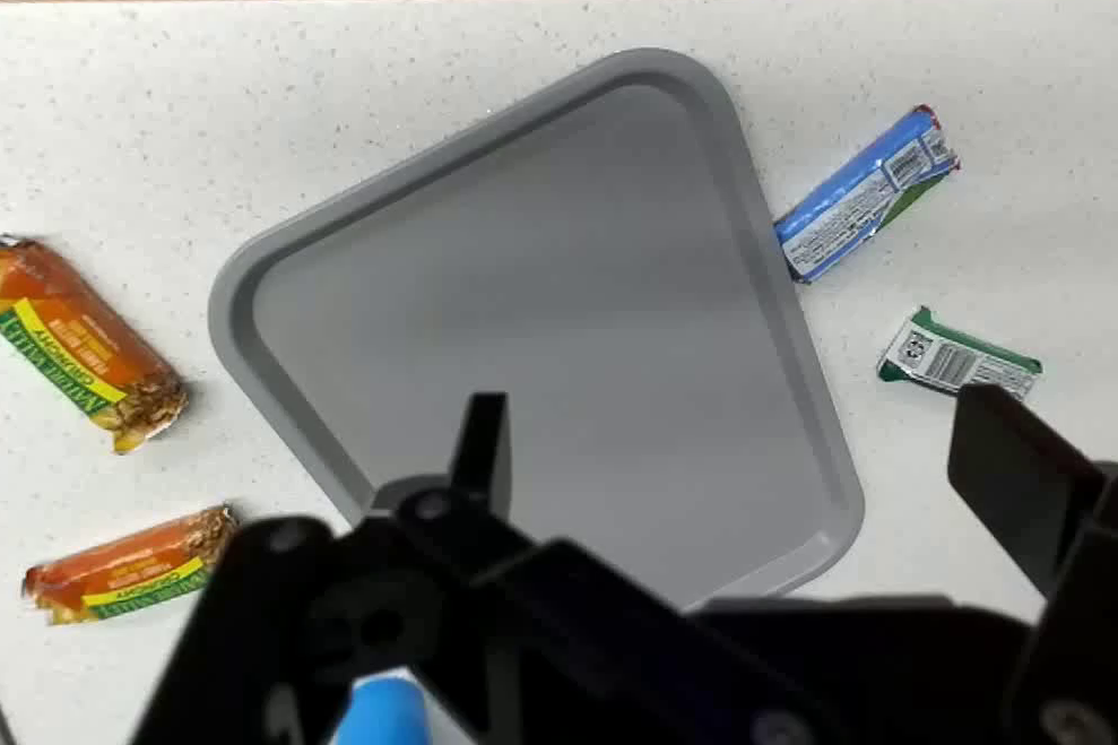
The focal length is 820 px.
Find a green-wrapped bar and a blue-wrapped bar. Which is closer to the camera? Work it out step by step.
Green-wrapped bar: pixel (960, 358), depth ≈ 55.4 cm
Blue-wrapped bar: pixel (867, 198), depth ≈ 48.5 cm
Depths: 48.5 < 55.4
Answer: blue-wrapped bar
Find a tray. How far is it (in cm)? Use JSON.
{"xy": [547, 304], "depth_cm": 48.4}
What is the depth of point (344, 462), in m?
0.493
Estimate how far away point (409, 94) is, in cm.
41.9
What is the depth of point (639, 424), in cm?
53.6
